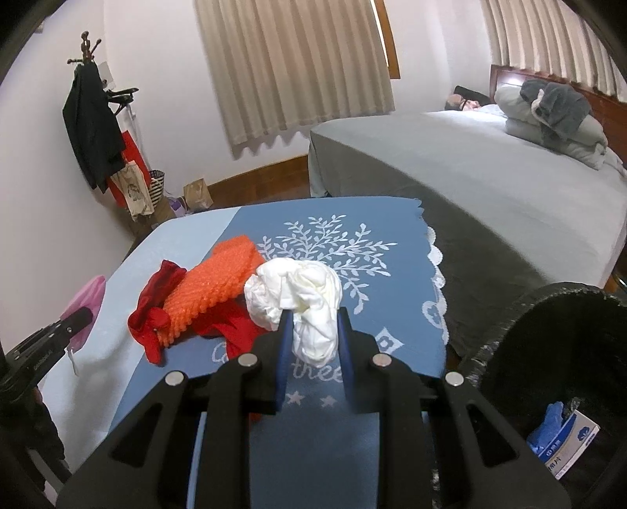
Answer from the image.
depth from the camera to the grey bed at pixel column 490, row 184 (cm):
44.4
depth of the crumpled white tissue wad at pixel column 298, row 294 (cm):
11.4
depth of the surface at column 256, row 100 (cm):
160.0
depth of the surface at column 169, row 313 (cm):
20.9
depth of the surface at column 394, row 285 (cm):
23.5
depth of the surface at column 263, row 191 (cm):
203.7
